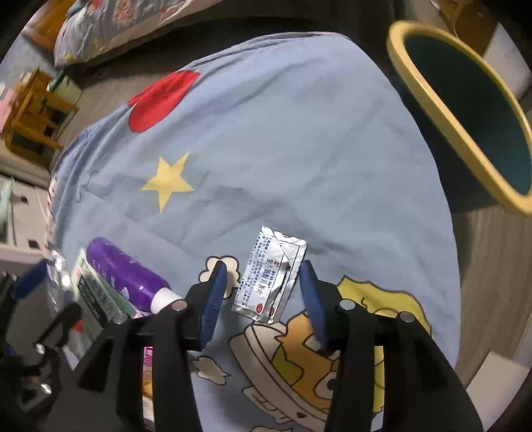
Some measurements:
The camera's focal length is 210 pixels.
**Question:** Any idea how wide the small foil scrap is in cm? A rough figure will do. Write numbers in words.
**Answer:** three centimetres

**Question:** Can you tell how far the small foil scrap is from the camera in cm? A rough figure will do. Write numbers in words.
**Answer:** twelve centimetres

